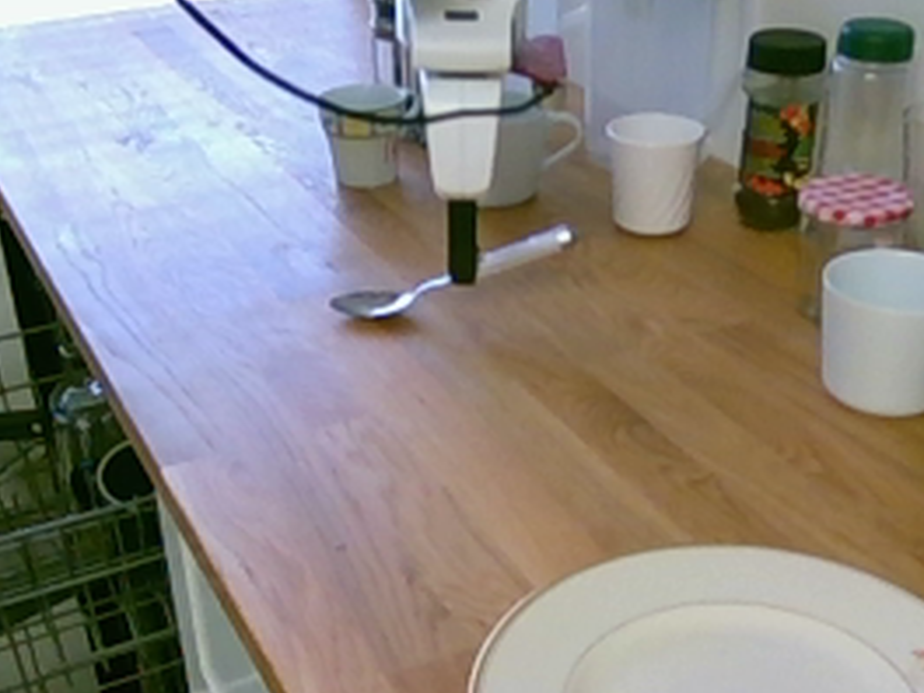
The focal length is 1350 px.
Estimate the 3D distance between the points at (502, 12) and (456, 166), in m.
0.10
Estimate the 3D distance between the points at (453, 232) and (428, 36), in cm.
16.7
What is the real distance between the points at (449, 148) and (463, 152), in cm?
0.9
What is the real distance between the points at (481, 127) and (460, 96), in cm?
2.3
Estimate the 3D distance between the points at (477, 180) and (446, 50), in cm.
8.2
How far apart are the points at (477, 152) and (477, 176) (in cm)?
1.6
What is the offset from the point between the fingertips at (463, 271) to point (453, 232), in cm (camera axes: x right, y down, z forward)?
-0.6, -2.3, -3.4
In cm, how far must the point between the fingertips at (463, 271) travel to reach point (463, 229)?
4.4
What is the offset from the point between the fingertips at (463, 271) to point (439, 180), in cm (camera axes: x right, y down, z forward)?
-0.9, -3.6, -14.2
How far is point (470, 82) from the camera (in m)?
0.85
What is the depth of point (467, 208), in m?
0.97
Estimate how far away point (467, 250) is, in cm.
99.0
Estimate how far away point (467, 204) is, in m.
0.96
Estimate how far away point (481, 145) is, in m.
0.86
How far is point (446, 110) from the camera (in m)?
0.85
